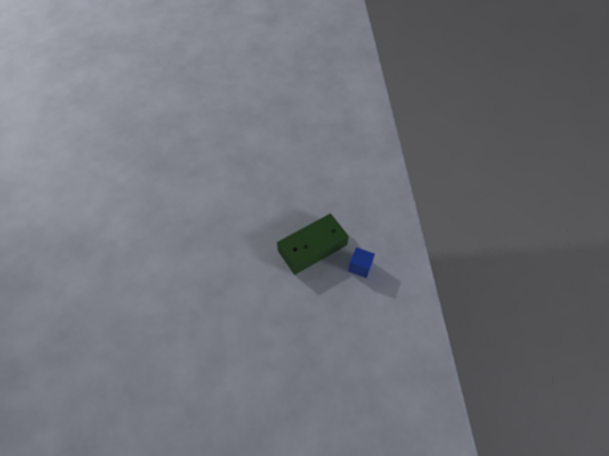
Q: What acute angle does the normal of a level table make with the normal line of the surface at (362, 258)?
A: 0 deg.
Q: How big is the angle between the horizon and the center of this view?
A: 58 deg.
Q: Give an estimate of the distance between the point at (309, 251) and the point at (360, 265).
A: 70 mm.
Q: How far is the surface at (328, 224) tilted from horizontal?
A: 1 deg.
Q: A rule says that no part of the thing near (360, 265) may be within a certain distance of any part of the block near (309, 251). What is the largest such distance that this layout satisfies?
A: 19 mm.
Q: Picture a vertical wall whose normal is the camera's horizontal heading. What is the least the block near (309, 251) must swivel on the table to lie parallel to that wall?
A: 32 deg.
